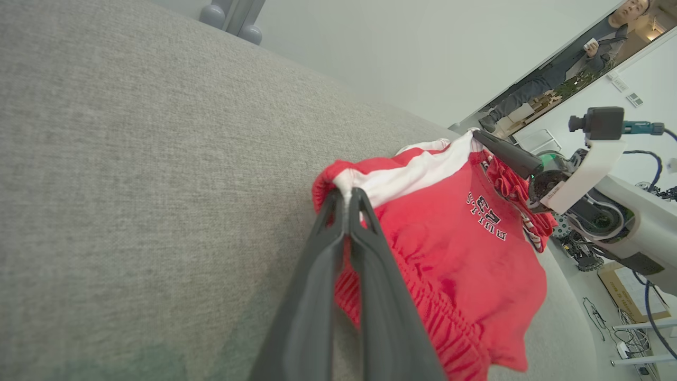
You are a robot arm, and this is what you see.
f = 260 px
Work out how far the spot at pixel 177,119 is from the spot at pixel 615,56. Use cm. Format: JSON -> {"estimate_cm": 423.5}
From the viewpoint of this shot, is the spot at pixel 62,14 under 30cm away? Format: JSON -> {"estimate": true}
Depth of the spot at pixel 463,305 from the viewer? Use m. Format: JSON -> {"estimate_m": 0.175}
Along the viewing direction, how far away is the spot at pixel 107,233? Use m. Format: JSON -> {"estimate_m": 0.088}
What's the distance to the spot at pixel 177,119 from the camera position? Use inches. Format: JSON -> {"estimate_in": 5.1}
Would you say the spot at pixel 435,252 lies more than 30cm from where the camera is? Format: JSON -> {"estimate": false}
